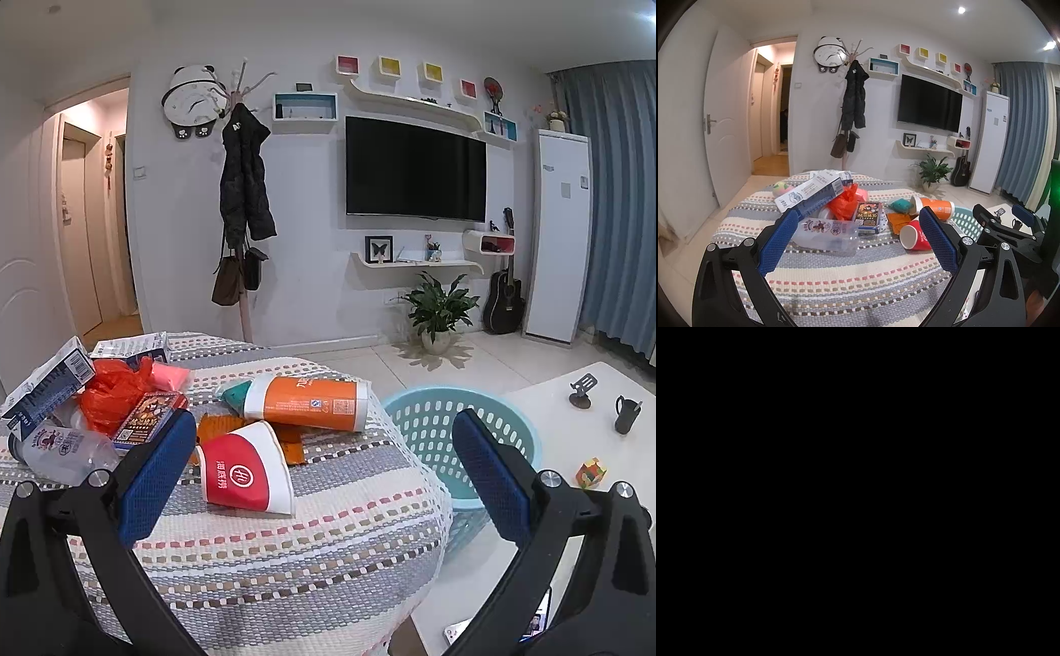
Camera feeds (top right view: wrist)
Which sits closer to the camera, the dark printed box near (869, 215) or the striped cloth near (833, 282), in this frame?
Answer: The striped cloth
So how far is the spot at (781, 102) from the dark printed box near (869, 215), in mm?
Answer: 3554 mm
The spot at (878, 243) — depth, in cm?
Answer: 28.5 cm
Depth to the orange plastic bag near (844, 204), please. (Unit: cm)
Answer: 30.4 cm
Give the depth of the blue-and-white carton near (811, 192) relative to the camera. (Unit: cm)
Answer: 27.3 cm
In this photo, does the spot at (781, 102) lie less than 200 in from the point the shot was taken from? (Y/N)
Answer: Y
